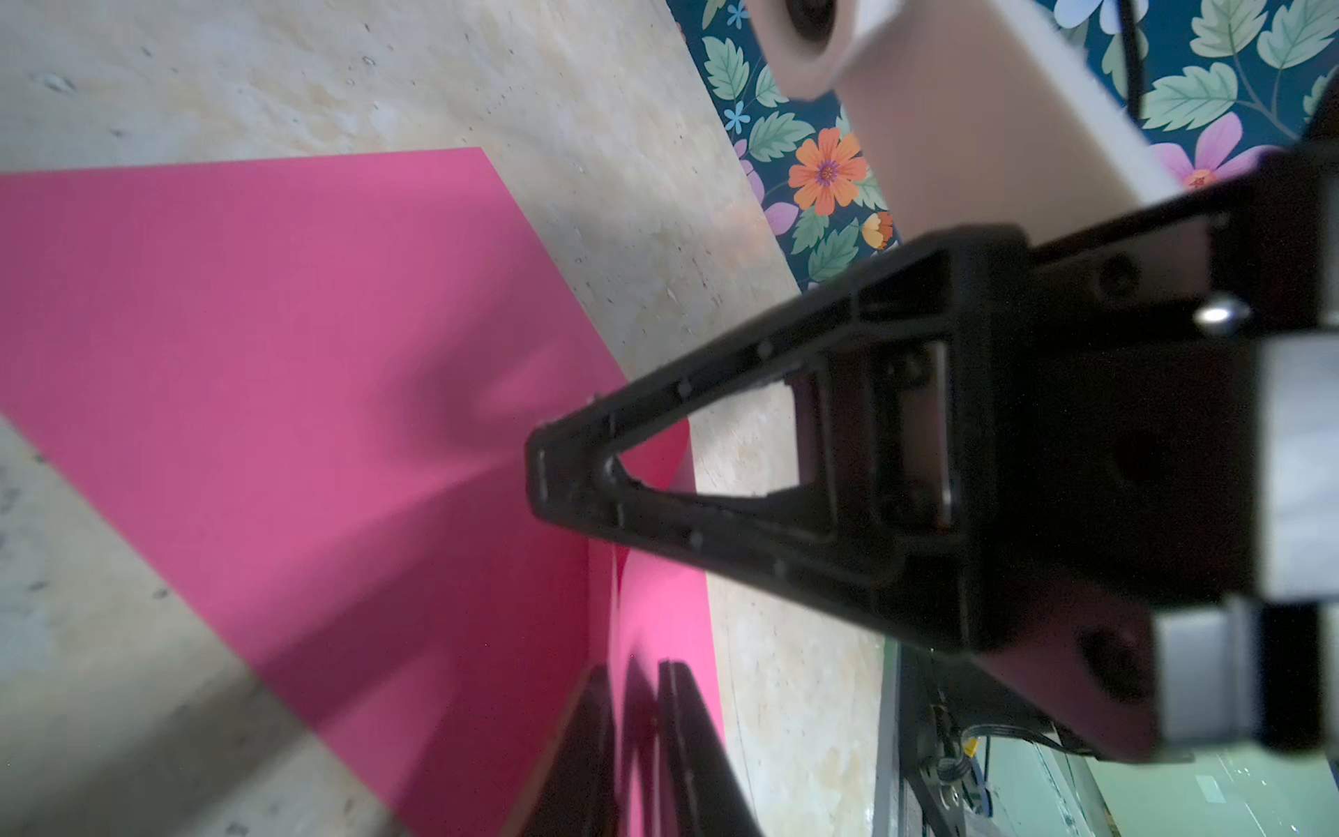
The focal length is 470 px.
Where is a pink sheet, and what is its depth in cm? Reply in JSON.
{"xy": [295, 344], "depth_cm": 10.4}
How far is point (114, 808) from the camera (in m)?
0.07
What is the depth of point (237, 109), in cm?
11.3
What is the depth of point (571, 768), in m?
0.07
